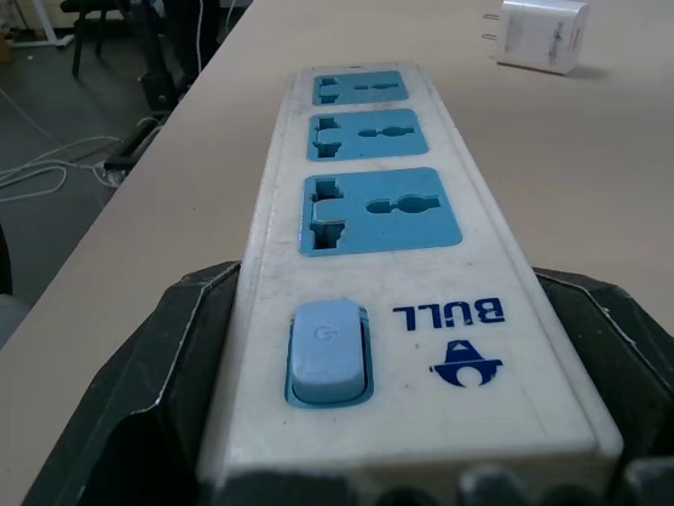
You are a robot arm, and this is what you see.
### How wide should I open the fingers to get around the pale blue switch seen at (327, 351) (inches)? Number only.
0.4

